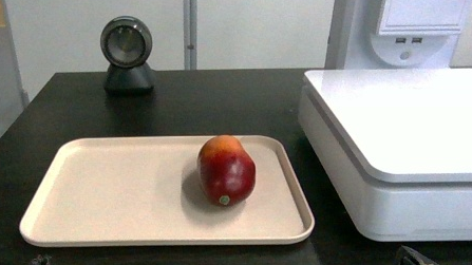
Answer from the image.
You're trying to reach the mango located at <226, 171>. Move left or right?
Right, judging by the image.
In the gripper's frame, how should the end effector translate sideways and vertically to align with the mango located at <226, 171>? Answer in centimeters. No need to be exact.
Go 4 cm right and 16 cm down.
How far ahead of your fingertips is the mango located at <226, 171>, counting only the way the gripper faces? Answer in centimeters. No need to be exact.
Around 31 cm to go.
